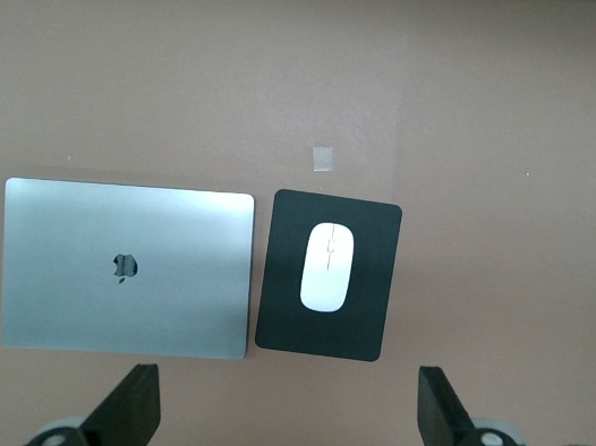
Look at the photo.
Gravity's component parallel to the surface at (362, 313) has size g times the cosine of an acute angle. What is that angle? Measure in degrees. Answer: approximately 90 deg
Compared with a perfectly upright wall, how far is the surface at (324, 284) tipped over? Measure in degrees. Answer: approximately 90 deg
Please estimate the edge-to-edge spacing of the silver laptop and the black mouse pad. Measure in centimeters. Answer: approximately 1.1 cm
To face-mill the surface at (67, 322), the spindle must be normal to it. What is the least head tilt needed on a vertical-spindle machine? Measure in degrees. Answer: approximately 2 deg
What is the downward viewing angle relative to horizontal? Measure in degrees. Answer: approximately 85 deg
